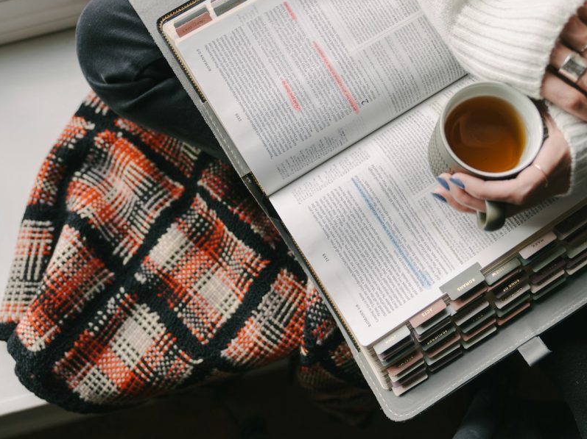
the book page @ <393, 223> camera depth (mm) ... 568
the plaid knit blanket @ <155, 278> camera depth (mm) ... 697
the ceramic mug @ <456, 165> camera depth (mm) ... 507
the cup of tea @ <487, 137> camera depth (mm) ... 540
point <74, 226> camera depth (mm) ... 689
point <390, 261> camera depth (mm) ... 563
